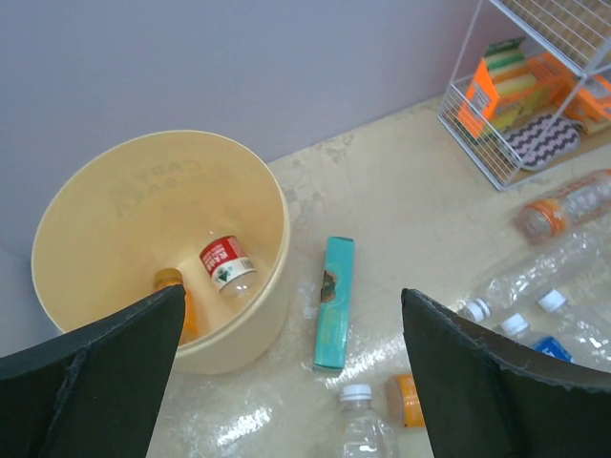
If we cropped this photo down to only its left half, would the part of the yellow bin at pixel (136,214) still be in it?
Answer: yes
Which way does the orange-labelled bottle at pixel (168,277) travel if it's shoved outward, away from the photo's middle, left or right?
Answer: left
